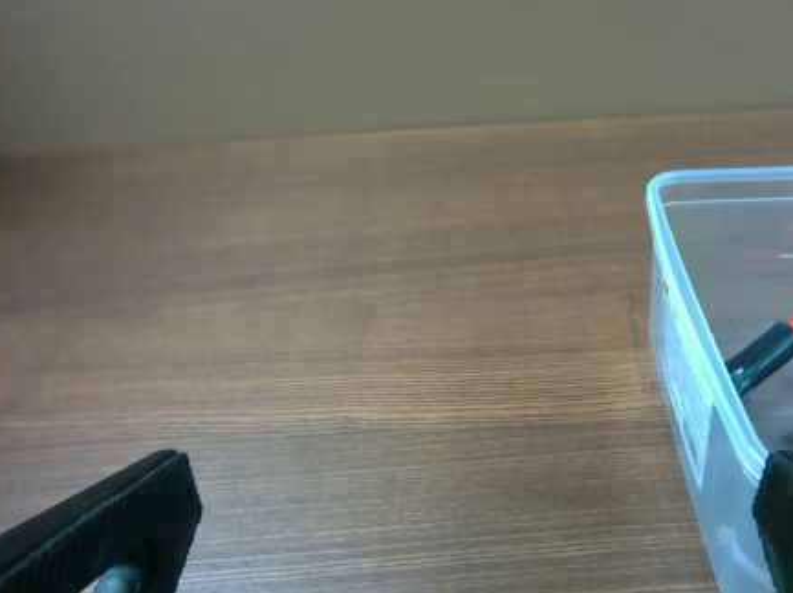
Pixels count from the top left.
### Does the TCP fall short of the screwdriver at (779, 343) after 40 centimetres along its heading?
No.

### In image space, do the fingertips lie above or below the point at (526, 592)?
Above.

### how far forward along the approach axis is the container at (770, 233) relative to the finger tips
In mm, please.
Roughly 216 millimetres.

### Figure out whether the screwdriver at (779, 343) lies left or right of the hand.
Right.

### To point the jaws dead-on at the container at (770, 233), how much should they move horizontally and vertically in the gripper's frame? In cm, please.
15.2 centimetres right, 4.8 centimetres down.

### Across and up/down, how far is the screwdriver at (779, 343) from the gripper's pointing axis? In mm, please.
148 millimetres right, 90 millimetres down.

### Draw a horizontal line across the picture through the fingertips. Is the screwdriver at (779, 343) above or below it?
Above.

